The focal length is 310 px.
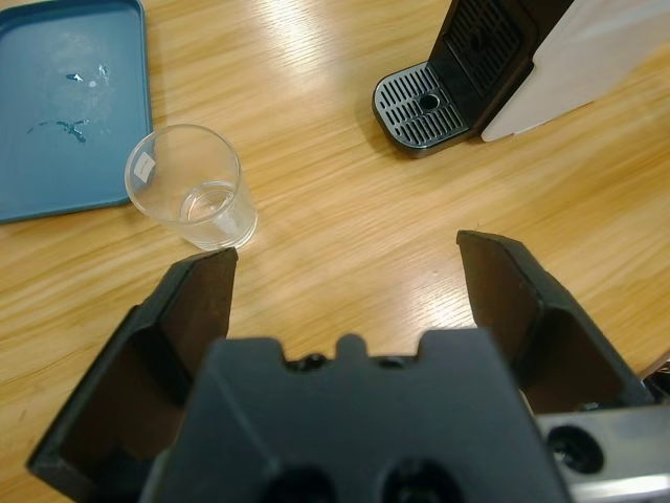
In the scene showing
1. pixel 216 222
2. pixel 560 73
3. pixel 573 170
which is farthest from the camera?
pixel 573 170

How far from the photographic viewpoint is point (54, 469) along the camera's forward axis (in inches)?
1.97

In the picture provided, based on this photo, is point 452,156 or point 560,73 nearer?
point 560,73

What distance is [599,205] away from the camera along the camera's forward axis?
0.33 metres

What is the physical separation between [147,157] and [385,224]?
0.20m

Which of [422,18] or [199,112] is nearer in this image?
[199,112]

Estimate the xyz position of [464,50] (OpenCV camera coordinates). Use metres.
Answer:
(0.104, -0.188, 0.263)

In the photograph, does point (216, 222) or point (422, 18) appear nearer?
point (216, 222)

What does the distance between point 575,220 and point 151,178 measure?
393 millimetres

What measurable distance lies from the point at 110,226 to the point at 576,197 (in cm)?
45.5

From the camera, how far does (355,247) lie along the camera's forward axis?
0.29 metres

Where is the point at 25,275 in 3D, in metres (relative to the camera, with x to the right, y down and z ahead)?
(-0.267, 0.003, 0.256)

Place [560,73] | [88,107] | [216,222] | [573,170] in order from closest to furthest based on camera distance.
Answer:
[216,222]
[560,73]
[88,107]
[573,170]

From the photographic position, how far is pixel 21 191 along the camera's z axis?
267 millimetres

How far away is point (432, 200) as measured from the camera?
0.31m

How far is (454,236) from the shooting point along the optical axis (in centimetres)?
30.3

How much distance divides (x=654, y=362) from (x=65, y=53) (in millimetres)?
660

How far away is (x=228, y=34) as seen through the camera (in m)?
0.32

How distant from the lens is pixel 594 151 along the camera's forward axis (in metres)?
0.34

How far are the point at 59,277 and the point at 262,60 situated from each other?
0.28 m

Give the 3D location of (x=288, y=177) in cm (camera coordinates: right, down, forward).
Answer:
(-5.1, -9.0, 29.8)

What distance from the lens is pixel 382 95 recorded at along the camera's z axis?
29.7 cm

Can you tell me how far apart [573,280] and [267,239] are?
0.988ft
